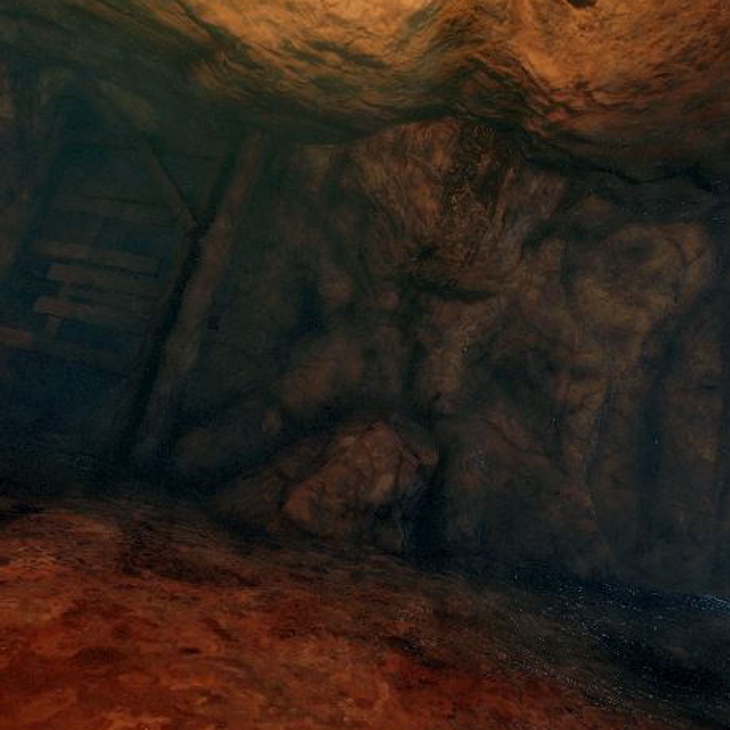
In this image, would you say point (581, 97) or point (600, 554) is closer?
point (581, 97)

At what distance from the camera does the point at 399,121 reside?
19.0 feet

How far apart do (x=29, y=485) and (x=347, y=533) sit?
9.00 feet

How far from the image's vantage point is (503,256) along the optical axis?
637 cm

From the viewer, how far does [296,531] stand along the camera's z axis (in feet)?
16.6

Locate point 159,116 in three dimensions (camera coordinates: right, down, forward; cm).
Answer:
(-316, -391, 799)

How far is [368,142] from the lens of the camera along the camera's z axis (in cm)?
626

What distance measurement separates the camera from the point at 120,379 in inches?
358

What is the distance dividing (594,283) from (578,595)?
14.1ft

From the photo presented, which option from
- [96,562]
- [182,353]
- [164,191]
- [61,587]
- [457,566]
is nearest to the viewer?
[61,587]

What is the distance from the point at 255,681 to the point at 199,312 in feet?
15.2

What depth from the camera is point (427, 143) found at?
5.89 metres

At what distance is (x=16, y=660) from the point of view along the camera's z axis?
2.27 m

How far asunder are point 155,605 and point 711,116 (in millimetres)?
5544

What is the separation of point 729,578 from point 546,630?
17.7 ft

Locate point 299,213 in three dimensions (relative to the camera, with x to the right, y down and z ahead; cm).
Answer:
(-92, -225, 742)

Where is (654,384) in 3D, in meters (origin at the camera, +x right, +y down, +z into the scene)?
(5.05, 0.32, 8.41)

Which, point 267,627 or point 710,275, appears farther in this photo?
point 710,275

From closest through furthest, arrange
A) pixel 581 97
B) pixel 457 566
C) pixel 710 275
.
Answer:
pixel 581 97 < pixel 457 566 < pixel 710 275

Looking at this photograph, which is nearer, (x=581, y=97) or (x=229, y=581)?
(x=229, y=581)

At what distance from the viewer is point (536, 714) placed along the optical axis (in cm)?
259

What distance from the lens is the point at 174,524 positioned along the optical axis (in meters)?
4.58

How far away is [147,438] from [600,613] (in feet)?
16.5
